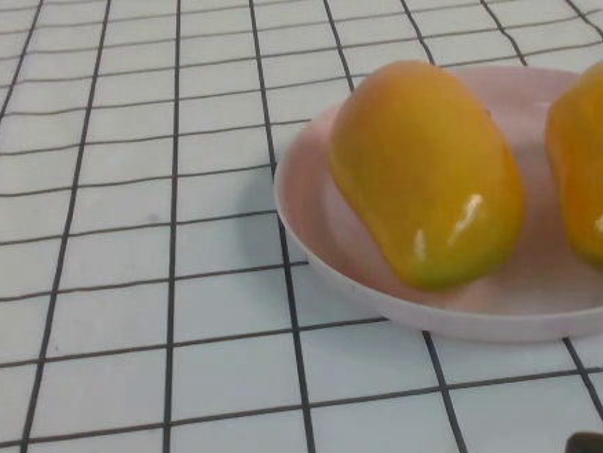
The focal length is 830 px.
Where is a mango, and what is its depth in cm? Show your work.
Location: (420, 163)
Edges: (360, 220), (498, 128)
Size in the image = √((498 − 360)² + (220 − 128)²) = 166 px
Physical size ≈ 6.1 cm
Distance from the camera = focal length × physical size / size in the image = 830 × 6.1 / 166 = 30.5 cm
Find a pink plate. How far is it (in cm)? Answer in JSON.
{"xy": [547, 295], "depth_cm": 30.9}
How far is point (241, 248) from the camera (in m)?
0.355
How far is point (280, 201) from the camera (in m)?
0.341
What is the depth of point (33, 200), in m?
0.397
